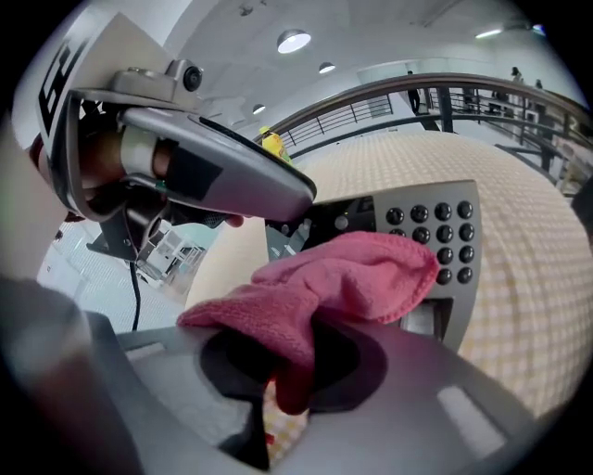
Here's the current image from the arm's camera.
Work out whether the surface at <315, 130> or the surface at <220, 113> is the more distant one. That's the surface at <315, 130>.
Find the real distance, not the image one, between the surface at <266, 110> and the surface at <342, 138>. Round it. Estimated: 7.24 m.
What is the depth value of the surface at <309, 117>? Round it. Estimated at 0.74 m.
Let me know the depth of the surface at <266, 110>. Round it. The surface at <266, 110> sits about 5.34 m away.
